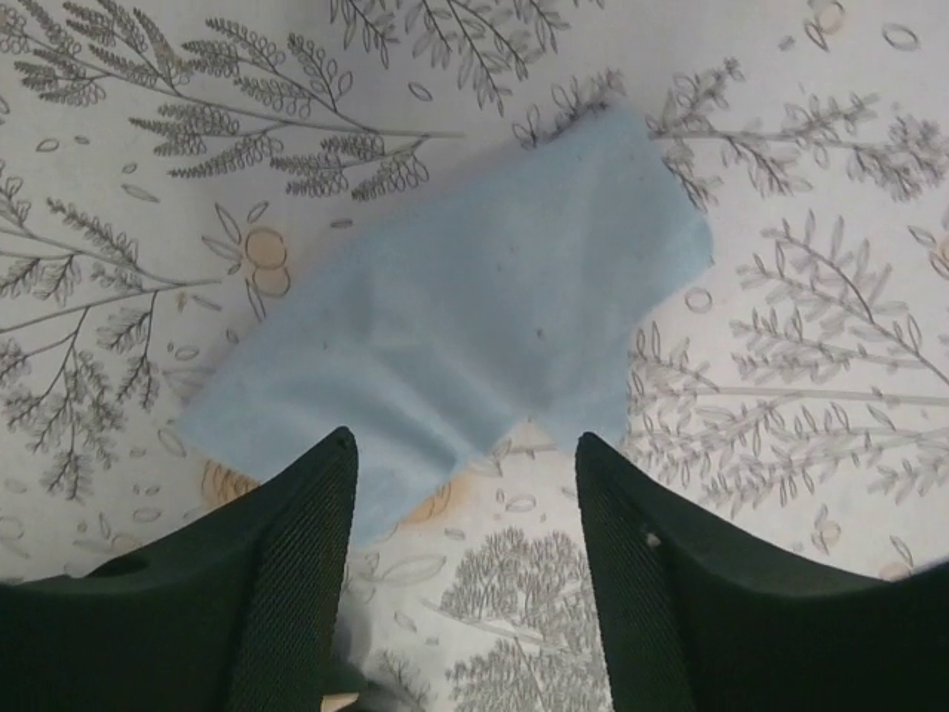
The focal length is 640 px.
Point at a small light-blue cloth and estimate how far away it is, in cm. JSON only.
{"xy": [469, 318], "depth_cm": 16.2}
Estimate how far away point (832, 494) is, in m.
0.178
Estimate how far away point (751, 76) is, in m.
0.142
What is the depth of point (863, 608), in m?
0.043
